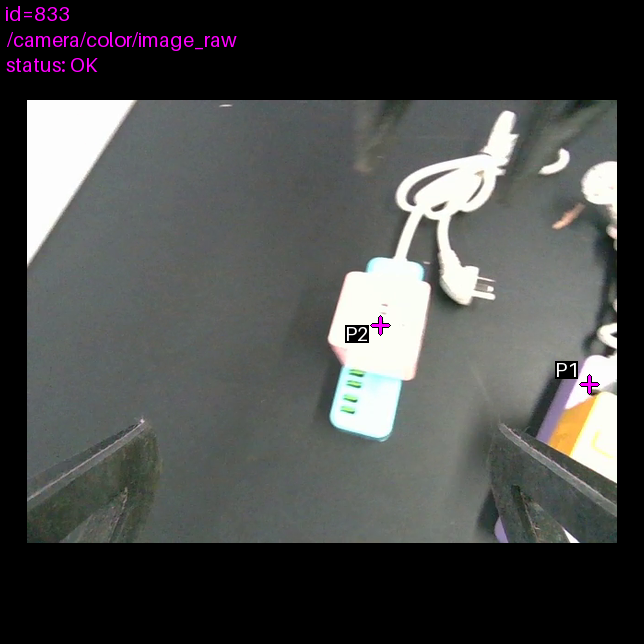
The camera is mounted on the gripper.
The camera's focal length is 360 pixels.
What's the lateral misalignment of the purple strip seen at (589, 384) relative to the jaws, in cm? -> 19.7 centimeters to the right, roughly.
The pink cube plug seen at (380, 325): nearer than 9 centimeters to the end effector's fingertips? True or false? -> False.
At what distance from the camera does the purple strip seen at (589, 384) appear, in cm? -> The purple strip seen at (589, 384) sits about 26.9 centimeters away.
